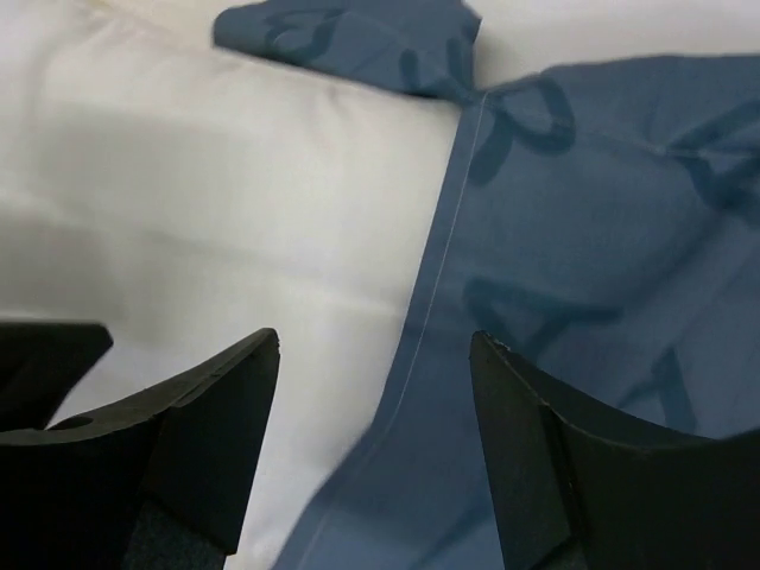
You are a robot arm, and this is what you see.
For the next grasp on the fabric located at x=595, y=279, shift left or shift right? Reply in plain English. Hmm, right.
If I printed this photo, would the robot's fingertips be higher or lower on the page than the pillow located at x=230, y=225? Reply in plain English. The robot's fingertips are lower in the photo.
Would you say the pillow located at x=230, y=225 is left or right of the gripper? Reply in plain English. Looks like left.
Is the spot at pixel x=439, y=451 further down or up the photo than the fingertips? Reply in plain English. The spot at pixel x=439, y=451 is further down in the photo.
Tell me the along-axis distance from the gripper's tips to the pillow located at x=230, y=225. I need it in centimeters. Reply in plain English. 7.9 centimetres ahead.
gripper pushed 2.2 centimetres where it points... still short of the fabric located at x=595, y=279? yes
